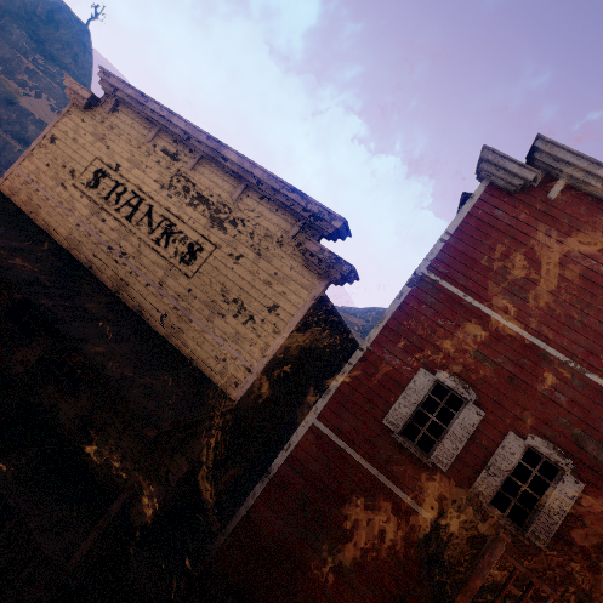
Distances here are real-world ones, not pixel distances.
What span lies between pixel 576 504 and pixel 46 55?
66.7 meters

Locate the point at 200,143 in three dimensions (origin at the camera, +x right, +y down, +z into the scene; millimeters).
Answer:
(-2601, -4145, 10448)

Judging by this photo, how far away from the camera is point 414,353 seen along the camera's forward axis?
7984 millimetres

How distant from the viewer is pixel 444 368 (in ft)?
25.5

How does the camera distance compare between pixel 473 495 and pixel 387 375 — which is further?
pixel 387 375

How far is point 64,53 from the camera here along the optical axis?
5291 centimetres

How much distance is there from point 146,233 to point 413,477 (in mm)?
8576

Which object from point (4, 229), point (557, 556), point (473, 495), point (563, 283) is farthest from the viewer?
point (4, 229)

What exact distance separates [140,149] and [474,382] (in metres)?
10.5

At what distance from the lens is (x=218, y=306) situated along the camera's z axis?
932 centimetres

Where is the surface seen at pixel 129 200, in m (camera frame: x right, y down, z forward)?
(-4.56, -2.70, 10.80)

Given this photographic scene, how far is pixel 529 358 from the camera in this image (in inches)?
290

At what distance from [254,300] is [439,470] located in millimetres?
5310

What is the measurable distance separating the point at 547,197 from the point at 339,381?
605cm

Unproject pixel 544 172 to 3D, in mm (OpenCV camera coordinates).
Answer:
(5406, -2854, 8215)

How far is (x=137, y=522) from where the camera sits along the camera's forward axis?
8.45m

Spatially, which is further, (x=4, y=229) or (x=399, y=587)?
(x=4, y=229)

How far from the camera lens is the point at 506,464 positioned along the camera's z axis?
6987 mm

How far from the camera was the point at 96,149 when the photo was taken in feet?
38.1

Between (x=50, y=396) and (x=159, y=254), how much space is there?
4244 mm

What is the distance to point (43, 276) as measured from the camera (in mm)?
8862

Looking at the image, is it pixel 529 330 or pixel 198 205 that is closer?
pixel 529 330

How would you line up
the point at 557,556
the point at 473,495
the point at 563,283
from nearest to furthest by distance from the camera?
the point at 473,495 → the point at 557,556 → the point at 563,283
